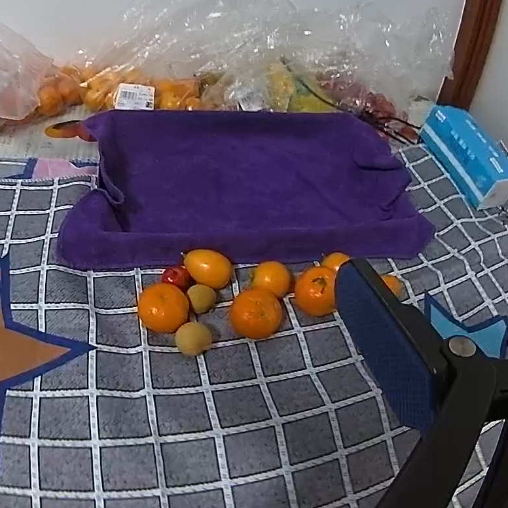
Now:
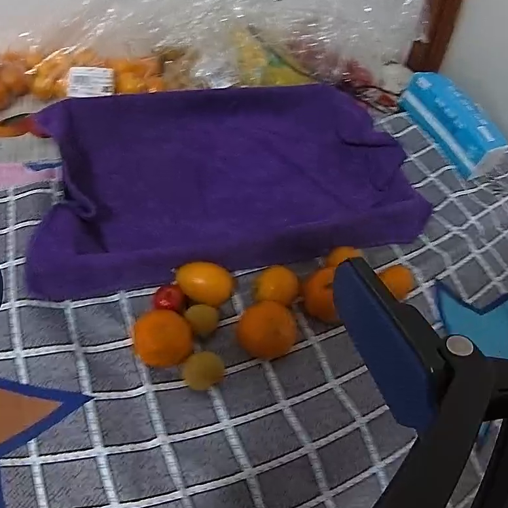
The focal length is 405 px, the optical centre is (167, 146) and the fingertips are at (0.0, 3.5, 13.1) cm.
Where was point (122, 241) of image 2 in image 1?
[143, 229]
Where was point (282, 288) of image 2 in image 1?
[277, 282]
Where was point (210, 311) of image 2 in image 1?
[209, 292]
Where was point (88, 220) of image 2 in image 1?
[117, 208]
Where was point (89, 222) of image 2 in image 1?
[118, 210]
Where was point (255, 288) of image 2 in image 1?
[252, 277]
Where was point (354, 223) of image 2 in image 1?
[353, 235]
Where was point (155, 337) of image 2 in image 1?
[156, 305]
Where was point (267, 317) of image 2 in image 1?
[256, 302]
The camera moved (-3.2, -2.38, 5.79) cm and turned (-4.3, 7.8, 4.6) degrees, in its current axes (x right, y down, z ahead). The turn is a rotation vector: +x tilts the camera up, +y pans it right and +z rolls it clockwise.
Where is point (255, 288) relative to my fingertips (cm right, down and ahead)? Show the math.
Same point in image 1: (252, 277)
Lens distortion: significant, but it mostly cancels in the depth
Corrected for the turn = (252, 277) rotated by (4.3, -7.8, -4.6) degrees = (203, 237)
Shift in x = 203 − 255 = -52 px
Pixels from centre = 203 − 167 = 36 px
Depth = (focal length × move right − pixels from centre × move ahead) ÷ shift = (405 × (-3.2) − 36 × 5.79) ÷ (-52) = (-1296 − 208.44) ÷ (-52) = -1504.44 ÷ (-52) = 28.9 cm
Right of the camera ≈ 6.7 cm
Down from the camera ≈ 10.8 cm
Offset = (right, down, depth) − fingertips = (6.7, 10.8, 28.9) − (0.0, 3.5, 13.1) = (6.7, 7.3, 15.8) cm
Is that point where the fingertips would close? no
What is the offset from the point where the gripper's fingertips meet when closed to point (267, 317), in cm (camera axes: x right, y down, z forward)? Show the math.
Same point in image 1: (256, 302)
Lens distortion: significant, but it mostly cancels in the depth
Corrected for the turn = (256, 302) rotated by (4.3, -7.8, -4.6) degrees = (208, 260)
Shift in x = 208 − 267 = -59 px
Pixels from centre = 208 − 167 = 41 px
Depth = (focal length × move right − pixels from centre × move ahead) ÷ shift = (405 × (-3.2) − 41 × 5.79) ÷ (-59) = (-1296 − 237.39) ÷ (-59) = -1533.39 ÷ (-59) = 26.0 cm
Right of the camera ≈ 7.0 cm
Down from the camera ≈ 12.1 cm
Offset = (right, down, depth) − fingertips = (7.0, 12.1, 26.0) − (0.0, 3.5, 13.1) = (7.0, 8.6, 12.9) cm
Is that point where the fingertips would close? no
